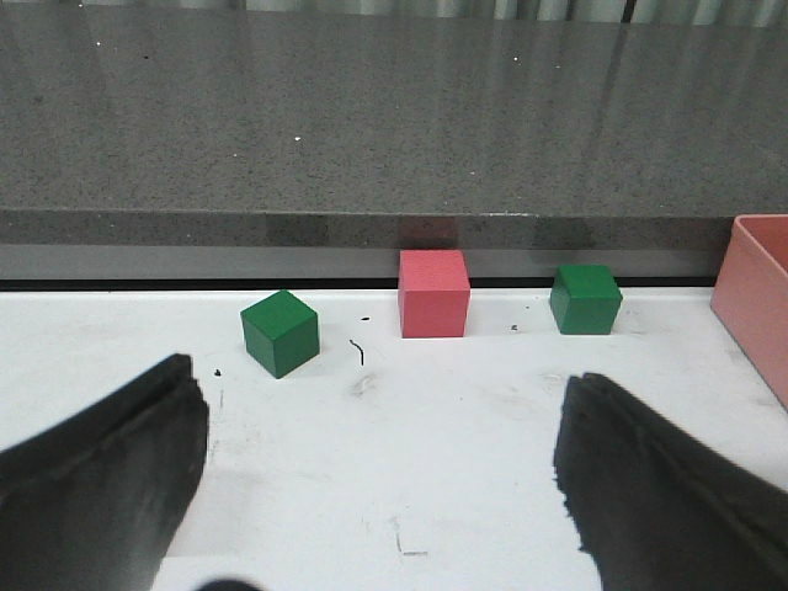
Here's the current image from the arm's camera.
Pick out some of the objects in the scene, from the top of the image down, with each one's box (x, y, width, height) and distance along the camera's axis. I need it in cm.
1. red box: [712, 214, 76, 194]; 55.2 cm
2. red block: [399, 250, 71, 87]; 54.1 cm
3. green cube: [550, 265, 73, 70]; 55.6 cm
4. green cube: [240, 291, 79, 88]; 50.8 cm

